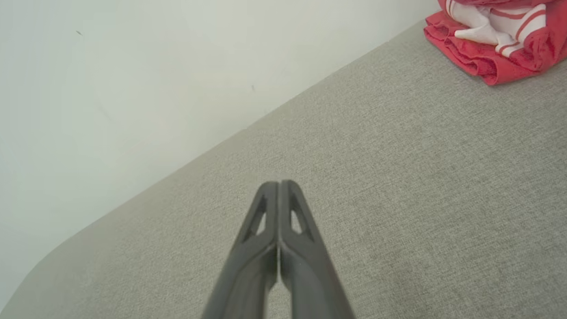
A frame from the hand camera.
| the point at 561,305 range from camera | 14.2 centimetres |
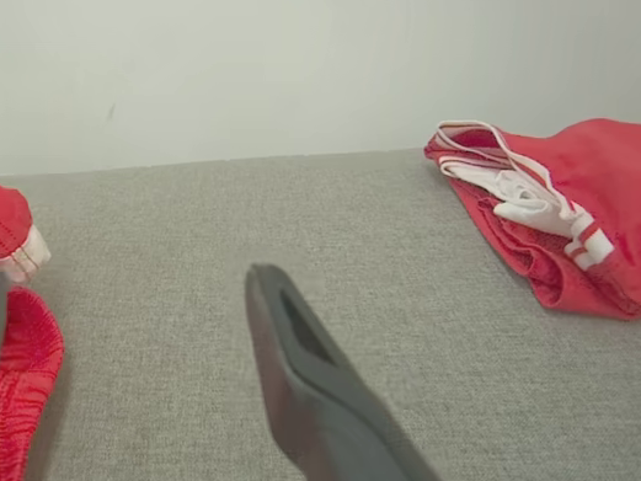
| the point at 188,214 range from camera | 36.6 centimetres |
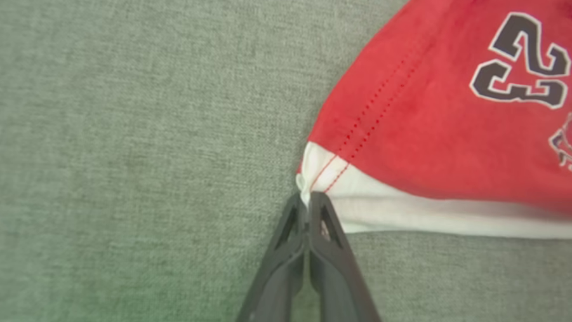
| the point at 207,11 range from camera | 13.1 centimetres |
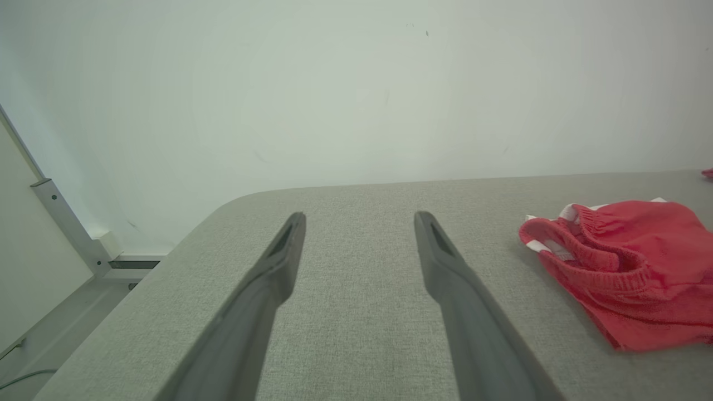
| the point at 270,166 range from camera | 69.5 centimetres |
